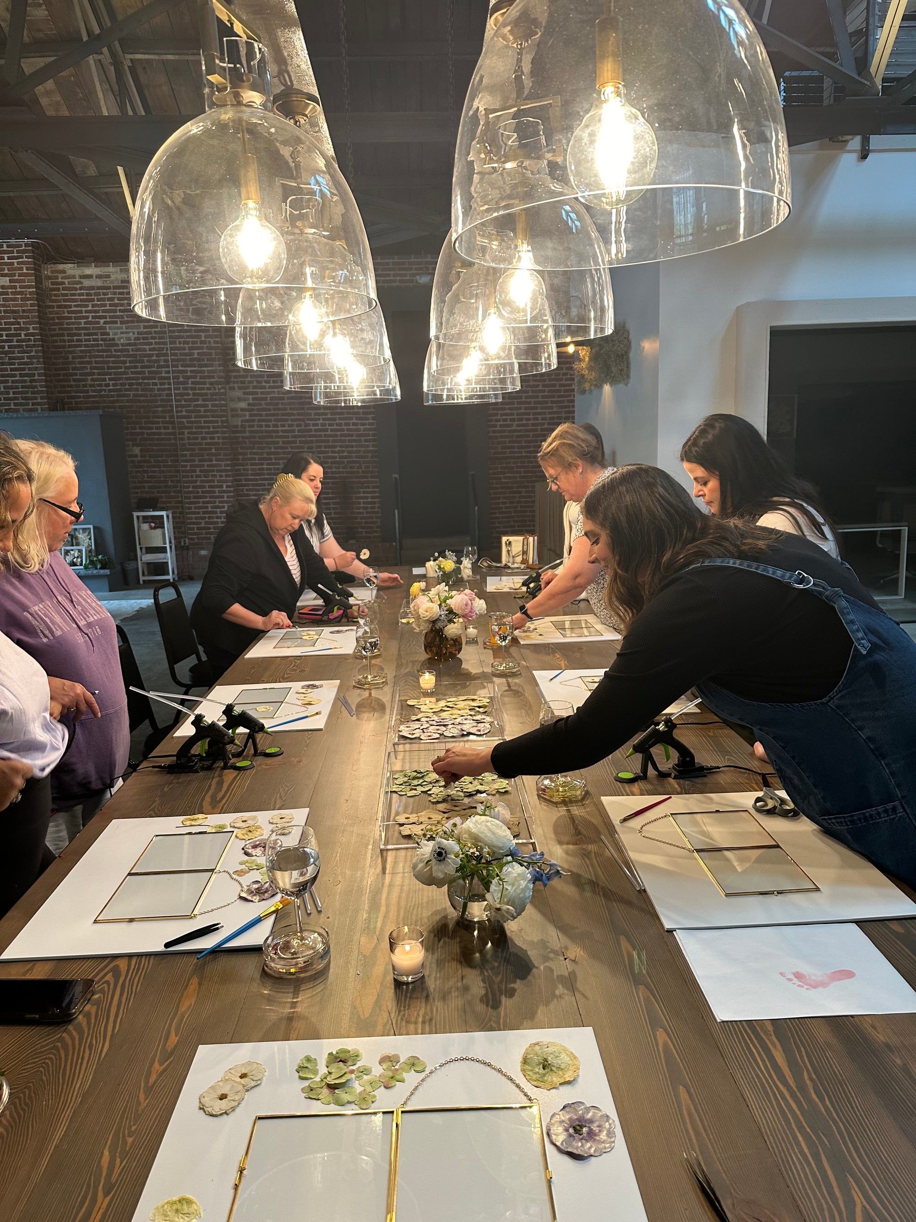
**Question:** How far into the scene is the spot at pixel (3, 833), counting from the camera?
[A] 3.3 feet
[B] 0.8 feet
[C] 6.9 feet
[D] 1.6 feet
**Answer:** C

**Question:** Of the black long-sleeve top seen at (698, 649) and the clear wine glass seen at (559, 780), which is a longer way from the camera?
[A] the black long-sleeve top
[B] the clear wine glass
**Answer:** B

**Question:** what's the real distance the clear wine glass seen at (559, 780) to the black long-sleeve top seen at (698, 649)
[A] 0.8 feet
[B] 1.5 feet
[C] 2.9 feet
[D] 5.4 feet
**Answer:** B

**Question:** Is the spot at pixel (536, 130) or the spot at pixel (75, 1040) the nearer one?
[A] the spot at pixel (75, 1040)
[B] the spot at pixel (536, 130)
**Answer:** B

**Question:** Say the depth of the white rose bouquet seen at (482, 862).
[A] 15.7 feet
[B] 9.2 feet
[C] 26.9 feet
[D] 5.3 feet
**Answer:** D

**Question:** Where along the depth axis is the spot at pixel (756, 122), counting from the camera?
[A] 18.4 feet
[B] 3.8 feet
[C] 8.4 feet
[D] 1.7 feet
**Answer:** B

